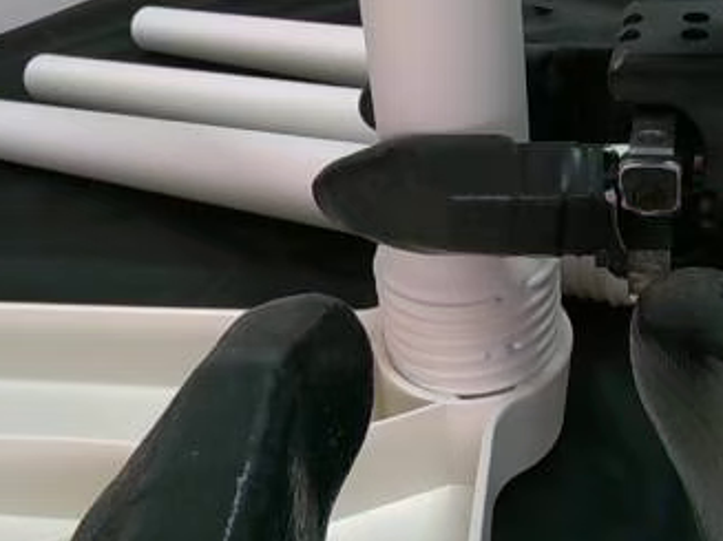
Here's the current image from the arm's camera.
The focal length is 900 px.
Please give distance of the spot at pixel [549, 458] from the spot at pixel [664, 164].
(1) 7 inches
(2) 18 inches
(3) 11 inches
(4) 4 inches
(4) 4 inches
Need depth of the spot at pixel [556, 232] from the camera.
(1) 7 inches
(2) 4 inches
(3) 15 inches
(1) 7 inches
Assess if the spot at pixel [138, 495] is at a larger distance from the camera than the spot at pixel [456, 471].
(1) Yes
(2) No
(2) No
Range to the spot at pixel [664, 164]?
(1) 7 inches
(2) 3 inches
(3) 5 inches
(1) 7 inches
